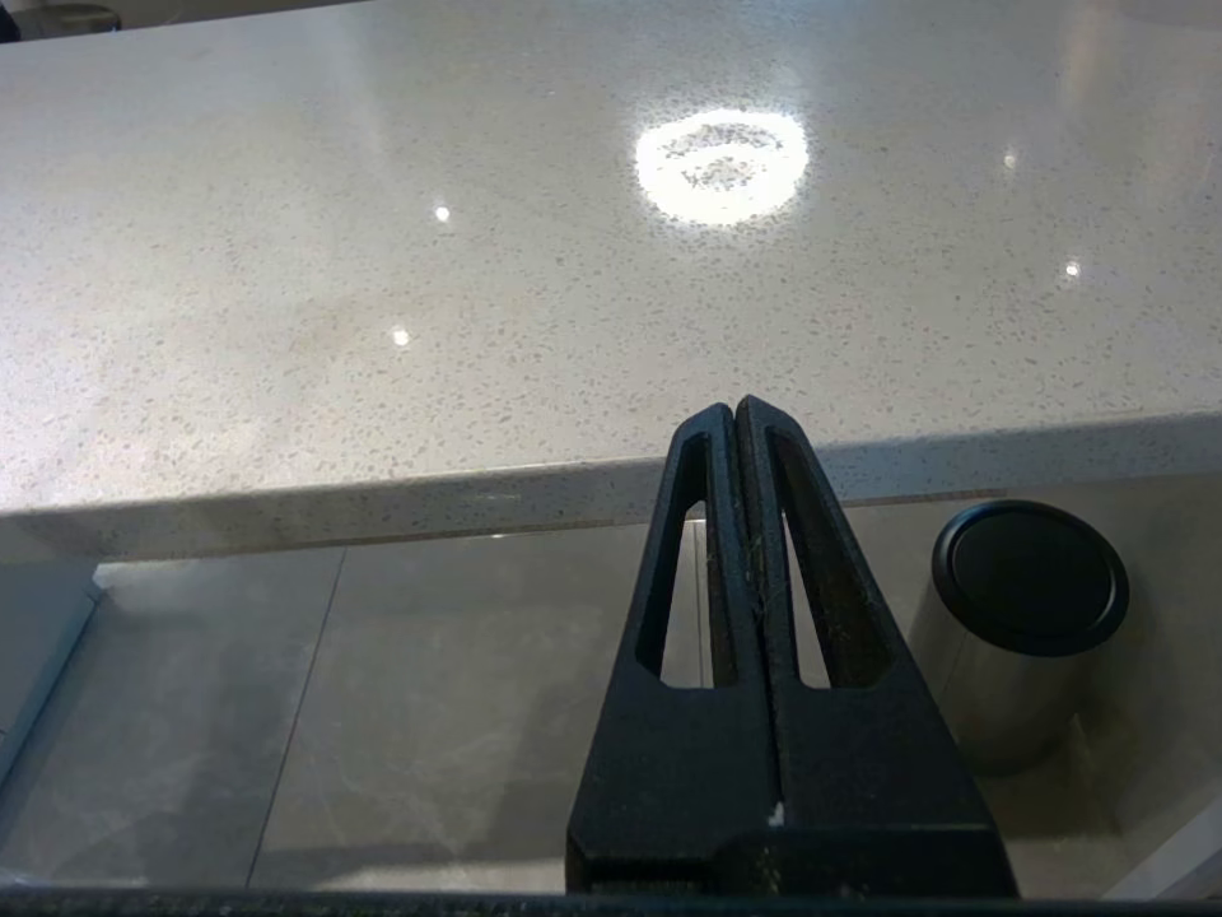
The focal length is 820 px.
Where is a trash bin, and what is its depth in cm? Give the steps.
Location: (1031, 590)
Edges: (928, 595), (1085, 675)
Size in the image = sqrt((1085 - 928)**2 + (675 - 595)**2) = 176 px
Real size ~ 17.8 cm
Distance = focal length * real size / size in the image = 820 * 17.8 / 176 = 82.9 cm
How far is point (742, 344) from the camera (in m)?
0.38
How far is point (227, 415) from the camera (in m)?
0.38
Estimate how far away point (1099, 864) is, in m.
0.96
